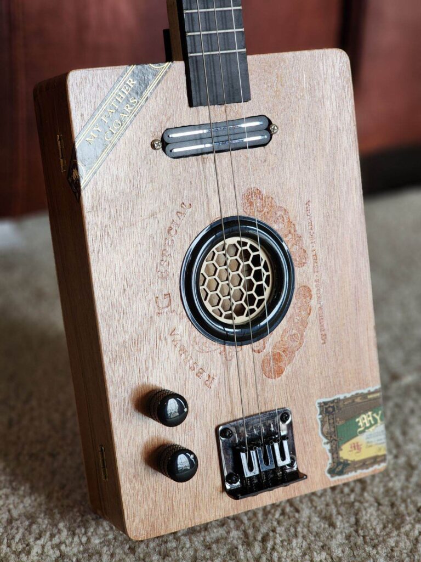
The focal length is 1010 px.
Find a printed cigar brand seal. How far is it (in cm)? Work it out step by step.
Position in the image: (111, 122)
Edge pixels: (69, 184), (150, 65)
Size in the image = √((150 − 69)² + (184 − 65)²) = 144 px
Real size ≈ 8.7 cm
Distance from the camera = focal length × real size ÷ size in the image = 1010 × 8.7 ÷ 144 = 61.0 cm
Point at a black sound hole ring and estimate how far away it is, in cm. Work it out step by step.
Position in the image: (278, 275)
Edge pixels: (223, 343), (252, 217)
Size in the image = √((252 − 223)² + (343 − 217)²) = 129 px
Real size ≈ 8.4 cm
Distance from the camera = focal length × real size ÷ size in the image = 1010 × 8.4 ÷ 129 = 65.8 cm
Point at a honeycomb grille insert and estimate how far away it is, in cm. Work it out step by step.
Position in the image: (240, 279)
Edge pixels: (229, 324), (242, 237)
Size in the image = √((242 − 229)² + (324 − 237)²) = 88 px
Real size ≈ 5.7 cm
Distance from the camera = focal length × real size ÷ size in the image = 1010 × 5.7 ÷ 88 = 65.4 cm
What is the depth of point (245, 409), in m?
0.659
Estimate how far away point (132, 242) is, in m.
0.625
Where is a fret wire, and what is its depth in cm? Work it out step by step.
Position in the image: (217, 52)
Edge pixels: (188, 55), (245, 50)
Size in the image = √((245 − 188)² + (55 − 50)²) = 57 px
Real size ≈ 3.6 cm
Distance from the camera = focal length × real size ÷ size in the image = 1010 × 3.6 ÷ 57 = 63.8 cm
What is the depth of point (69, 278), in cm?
65.3
